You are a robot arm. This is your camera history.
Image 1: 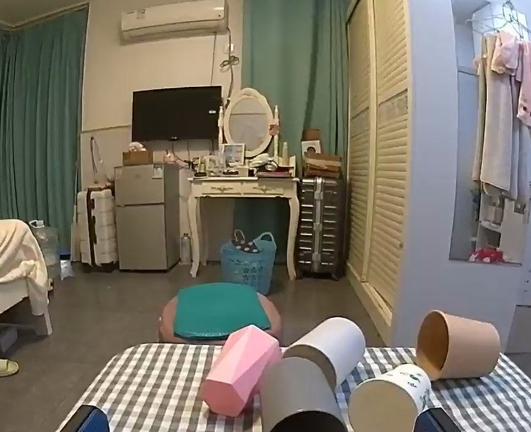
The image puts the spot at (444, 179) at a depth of 4 feet.
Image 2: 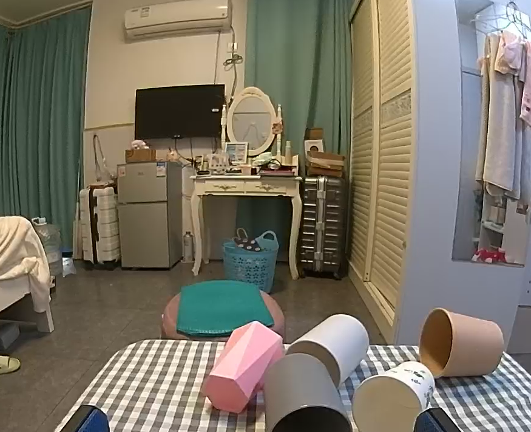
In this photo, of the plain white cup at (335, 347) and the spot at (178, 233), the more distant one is the spot at (178, 233).
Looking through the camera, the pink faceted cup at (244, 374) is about 1 foot away.
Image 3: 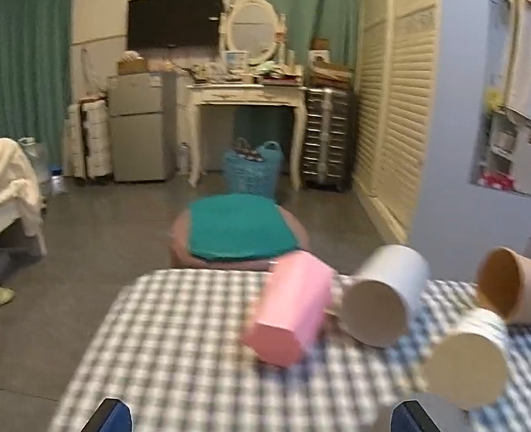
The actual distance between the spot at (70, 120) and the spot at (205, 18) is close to 4 feet.
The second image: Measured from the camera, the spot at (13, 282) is 4 feet away.
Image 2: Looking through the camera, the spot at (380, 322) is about 6 feet away.
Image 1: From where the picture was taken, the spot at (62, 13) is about 10 feet away.
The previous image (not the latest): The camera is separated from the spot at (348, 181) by 9 feet.
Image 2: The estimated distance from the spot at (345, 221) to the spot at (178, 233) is 4 feet.
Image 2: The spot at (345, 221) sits 8 feet from the camera.
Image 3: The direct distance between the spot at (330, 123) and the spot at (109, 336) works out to 7 feet.
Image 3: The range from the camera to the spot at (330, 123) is 8 feet.
